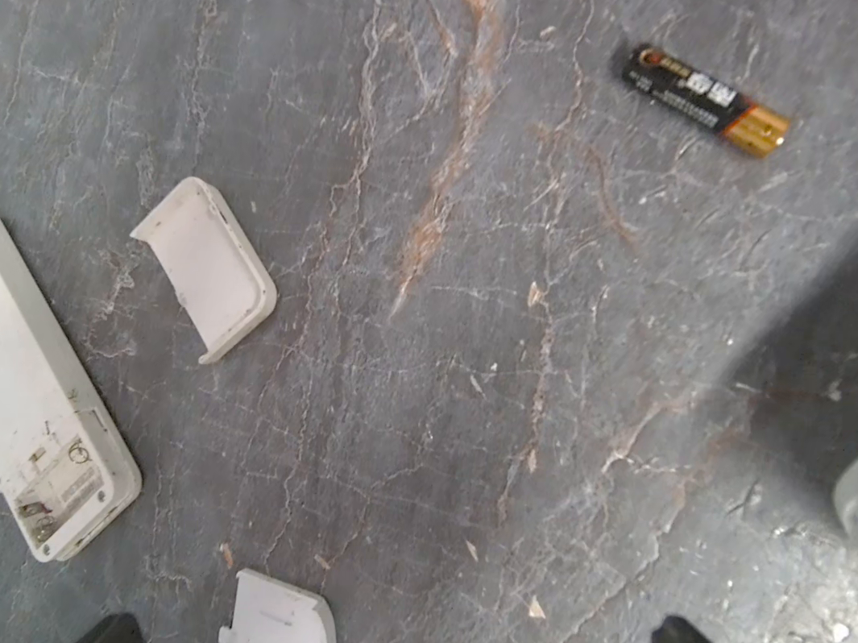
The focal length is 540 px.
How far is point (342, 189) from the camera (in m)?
0.186
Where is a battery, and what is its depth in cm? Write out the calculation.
Location: (661, 75)
Edge pixels: (629, 58), (781, 143)
Size in the image = √((781 - 629)² + (143 - 58)²) = 174 px
Actual size ≈ 4.4 cm
Distance = focal length × actual size / size in the image = 540 × 4.4 / 174 = 13.7 cm
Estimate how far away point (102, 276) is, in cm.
22.3
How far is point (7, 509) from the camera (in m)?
0.242
